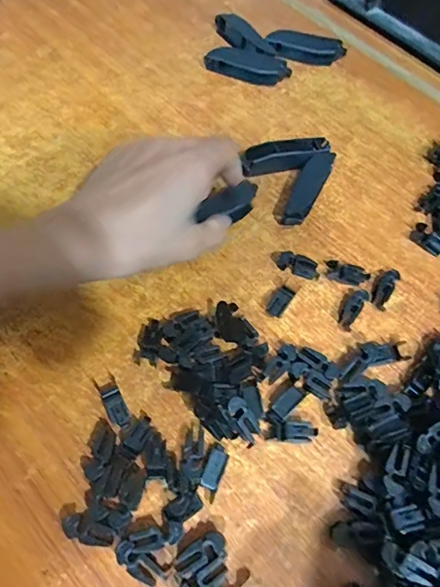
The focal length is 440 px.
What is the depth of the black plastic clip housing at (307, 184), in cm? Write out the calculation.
Edges: (325, 152), (286, 226)
Real size: about 6.3 cm
Size in pixels = sqrt((325 - 286)^2 + (226 - 152)^2) = 84 px
Depth = focal length * real size / size in pixels = 440 * 6.3 / 84 = 33.0 cm
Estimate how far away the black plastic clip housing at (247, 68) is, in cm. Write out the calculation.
Edges: (204, 56), (290, 76)
Real size: about 7.7 cm
Size in pixels = sqrt((290 - 204)^2 + (76 - 56)^2) = 88 px
Depth = focal length * real size / size in pixels = 440 * 7.7 / 88 = 38.5 cm
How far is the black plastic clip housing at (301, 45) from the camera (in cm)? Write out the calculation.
Edges: (265, 39), (346, 53)
Real size: about 7.5 cm
Size in pixels = sqrt((346 - 265)^2 + (53 - 39)^2) = 82 px
Depth = focal length * real size / size in pixels = 440 * 7.5 / 82 = 40.2 cm
